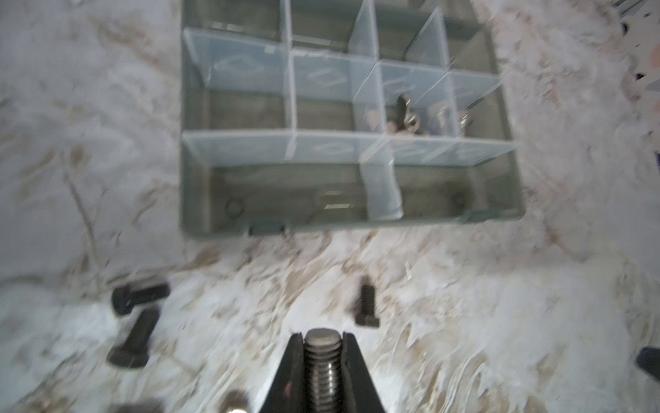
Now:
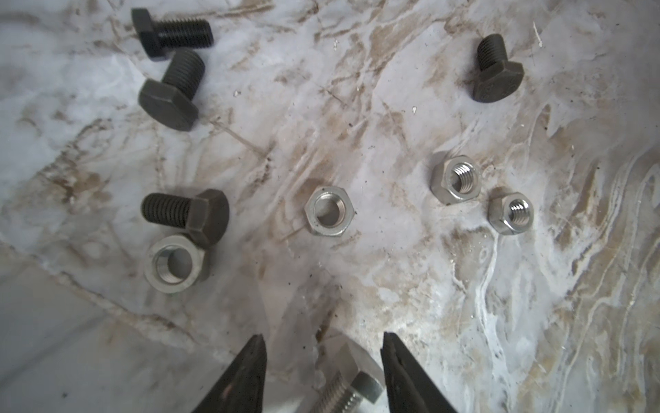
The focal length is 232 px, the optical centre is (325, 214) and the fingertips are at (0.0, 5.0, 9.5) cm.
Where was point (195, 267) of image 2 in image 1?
out of view
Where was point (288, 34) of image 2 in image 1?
[227, 280]
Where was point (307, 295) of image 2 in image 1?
out of view
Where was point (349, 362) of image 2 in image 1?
out of view
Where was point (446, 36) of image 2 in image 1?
[342, 275]
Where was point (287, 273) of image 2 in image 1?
out of view
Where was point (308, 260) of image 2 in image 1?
out of view
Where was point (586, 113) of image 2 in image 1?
[437, 327]
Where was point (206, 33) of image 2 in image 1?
[165, 291]
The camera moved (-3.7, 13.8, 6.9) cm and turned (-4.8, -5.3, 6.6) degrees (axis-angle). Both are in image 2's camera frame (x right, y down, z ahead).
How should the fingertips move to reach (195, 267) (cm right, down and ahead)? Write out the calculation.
In image 1: out of view, so can't triangulate
Estimated depth: about 10.4 cm
Right of the camera: about -5.8 cm
Down from the camera: about 2.2 cm
From the fingertips = (right, down, depth) - fingertips = (-5.8, 2.2, 10.4) - (0.0, 5.0, 9.5) = (-5.8, -2.8, 0.9) cm
Would the fingertips close on that exact spot? no
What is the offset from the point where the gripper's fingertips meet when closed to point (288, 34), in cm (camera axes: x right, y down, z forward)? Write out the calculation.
In image 1: (227, 280)
Lens distortion: small, but non-square pixels can throw off triangulation
Estimated depth: about 13.2 cm
Right of the camera: about -2.1 cm
Down from the camera: about -9.6 cm
From the fingertips = (right, down, depth) - fingertips = (-2.1, -9.6, 13.2) - (0.0, 5.0, 9.5) = (-2.1, -14.6, 3.7) cm
Would the fingertips close on that exact spot? no
